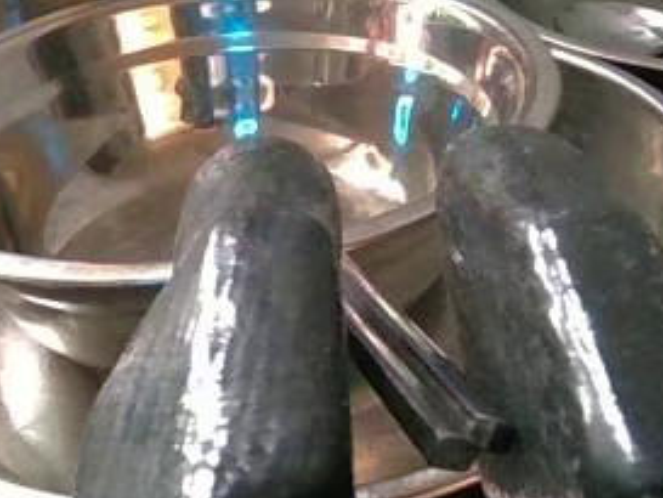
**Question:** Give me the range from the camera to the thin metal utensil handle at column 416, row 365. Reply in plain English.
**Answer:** 78 mm from the camera.

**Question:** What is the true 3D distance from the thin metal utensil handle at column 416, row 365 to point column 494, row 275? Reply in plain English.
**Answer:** I'd say 9 mm.

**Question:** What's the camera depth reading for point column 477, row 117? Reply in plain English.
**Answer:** Around 201 mm.

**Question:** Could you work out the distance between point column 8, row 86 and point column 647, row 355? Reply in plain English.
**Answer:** About 182 mm apart.

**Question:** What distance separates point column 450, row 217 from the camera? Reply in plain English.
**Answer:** It's 89 mm away.

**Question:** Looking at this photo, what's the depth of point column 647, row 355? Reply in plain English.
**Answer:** Around 64 mm.

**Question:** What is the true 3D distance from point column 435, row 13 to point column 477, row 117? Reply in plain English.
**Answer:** Around 29 mm.

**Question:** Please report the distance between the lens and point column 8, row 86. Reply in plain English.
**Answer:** Around 213 mm.

